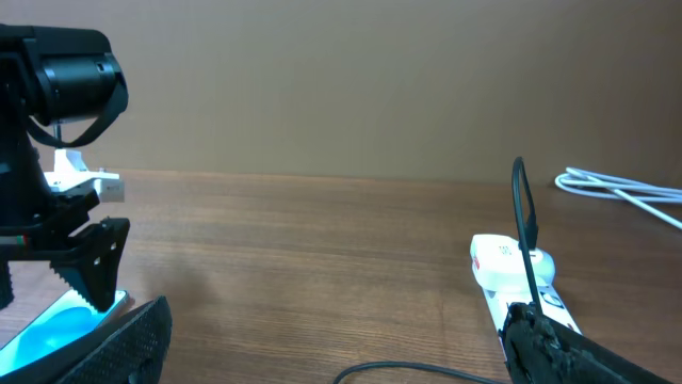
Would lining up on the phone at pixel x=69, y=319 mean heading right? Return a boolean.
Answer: False
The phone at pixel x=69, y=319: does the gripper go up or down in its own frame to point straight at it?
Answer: You'd move down.
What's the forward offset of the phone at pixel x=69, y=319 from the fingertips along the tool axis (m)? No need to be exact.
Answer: The phone at pixel x=69, y=319 is 0.17 m ahead.
